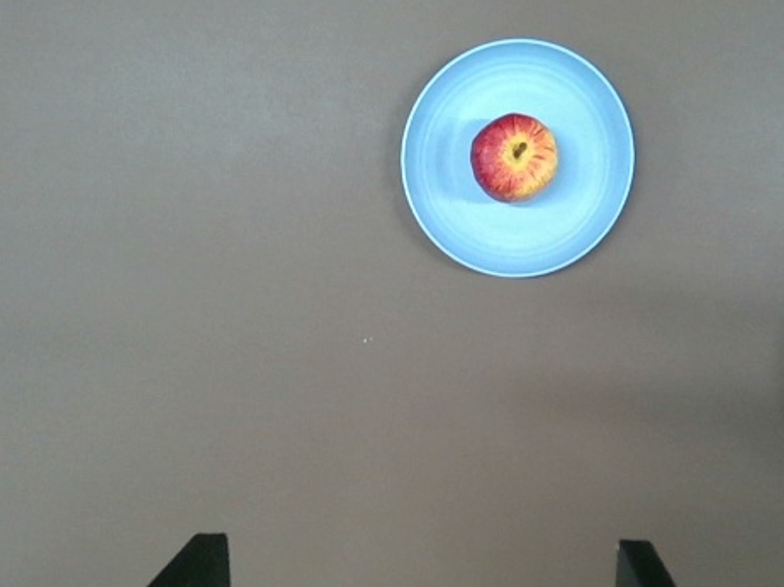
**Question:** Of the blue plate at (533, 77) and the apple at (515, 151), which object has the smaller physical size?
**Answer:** the apple

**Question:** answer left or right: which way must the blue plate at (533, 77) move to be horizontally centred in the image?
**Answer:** left

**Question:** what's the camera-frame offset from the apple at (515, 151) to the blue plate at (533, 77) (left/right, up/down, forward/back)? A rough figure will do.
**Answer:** right 2 cm, up 8 cm, forward 5 cm

